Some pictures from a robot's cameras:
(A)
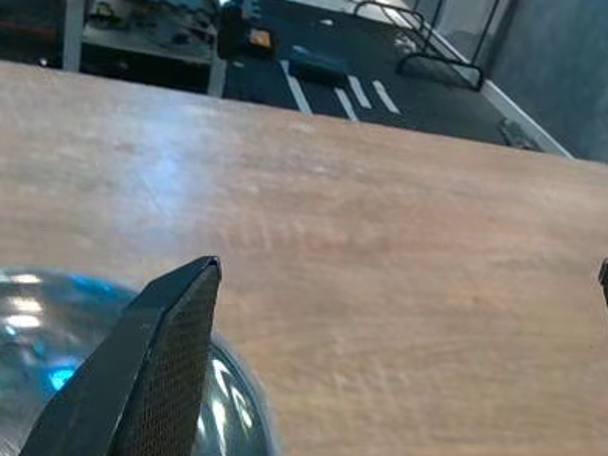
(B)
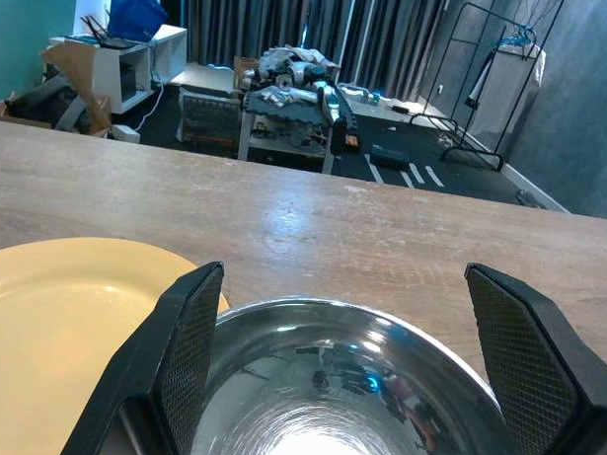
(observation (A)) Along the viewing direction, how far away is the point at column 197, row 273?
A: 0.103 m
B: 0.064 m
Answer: A
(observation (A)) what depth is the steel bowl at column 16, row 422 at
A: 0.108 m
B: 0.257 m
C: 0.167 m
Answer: B
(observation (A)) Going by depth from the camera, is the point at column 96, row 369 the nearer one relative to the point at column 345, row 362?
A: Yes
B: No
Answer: A
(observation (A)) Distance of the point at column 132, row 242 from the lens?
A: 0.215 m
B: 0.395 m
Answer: B
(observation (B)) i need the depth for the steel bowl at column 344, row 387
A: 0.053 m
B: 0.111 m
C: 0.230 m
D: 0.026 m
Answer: C
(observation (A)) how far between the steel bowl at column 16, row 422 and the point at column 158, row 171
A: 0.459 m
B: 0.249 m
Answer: B
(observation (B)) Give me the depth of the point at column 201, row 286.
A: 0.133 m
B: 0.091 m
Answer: B
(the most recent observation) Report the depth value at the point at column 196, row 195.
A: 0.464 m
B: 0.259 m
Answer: A
